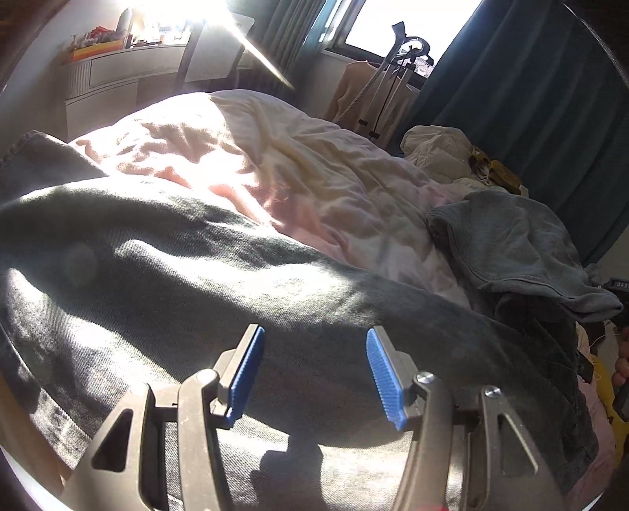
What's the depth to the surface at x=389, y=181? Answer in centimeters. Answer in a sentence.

The estimated depth of the surface at x=389, y=181 from the camera is 34.2 cm.

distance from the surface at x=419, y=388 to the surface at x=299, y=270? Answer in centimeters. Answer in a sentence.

From the surface at x=419, y=388 to the surface at x=299, y=270 it is 10.8 cm.

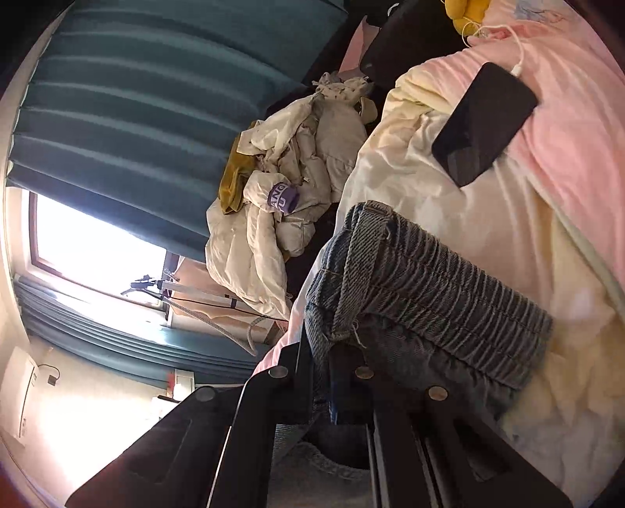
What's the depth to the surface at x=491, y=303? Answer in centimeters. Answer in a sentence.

The estimated depth of the surface at x=491, y=303 from the camera is 10.6 cm.

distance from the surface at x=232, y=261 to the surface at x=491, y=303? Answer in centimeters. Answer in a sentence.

From the surface at x=232, y=261 to the surface at x=491, y=303 it is 88.1 cm.

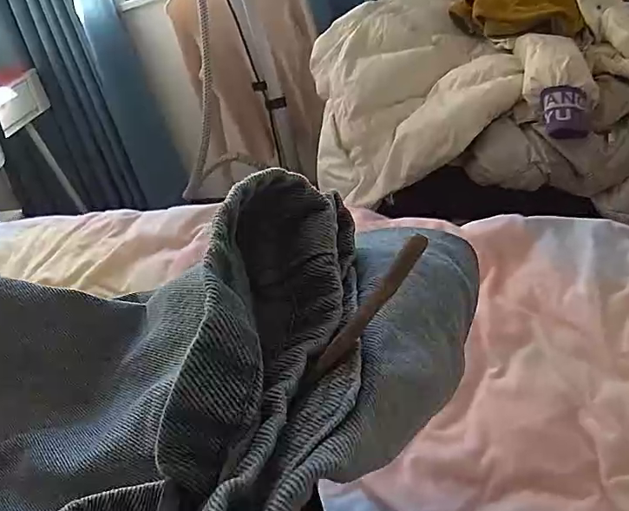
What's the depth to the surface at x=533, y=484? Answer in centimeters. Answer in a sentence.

The estimated depth of the surface at x=533, y=484 from the camera is 30.6 cm.

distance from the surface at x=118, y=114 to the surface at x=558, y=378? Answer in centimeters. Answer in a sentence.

From the surface at x=118, y=114 to the surface at x=558, y=378 it is 160.9 cm.

